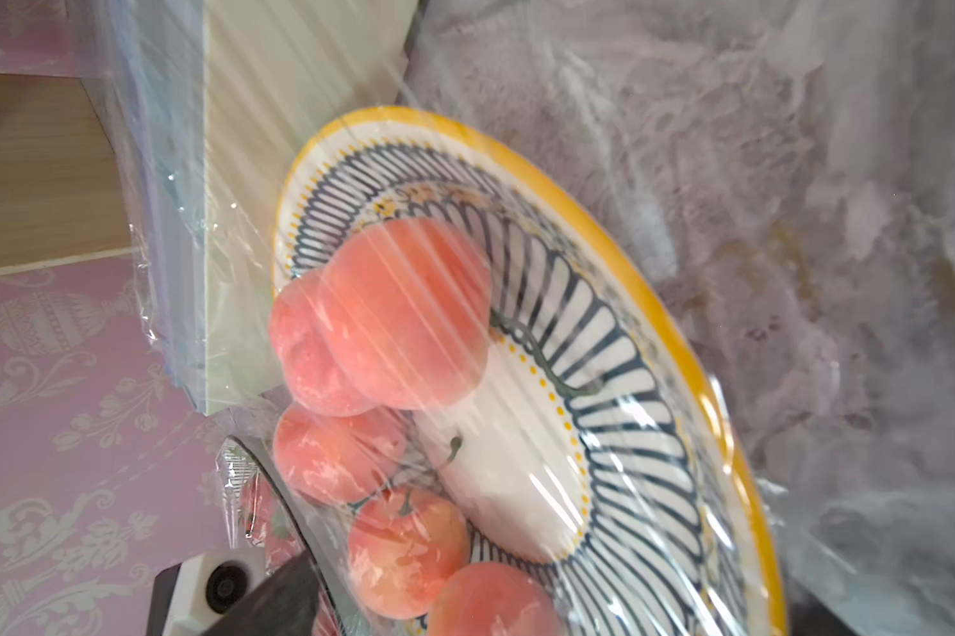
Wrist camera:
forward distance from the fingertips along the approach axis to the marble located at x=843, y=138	1.9 cm
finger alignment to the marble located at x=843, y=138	Right: 5.5 cm / up: 8.3 cm
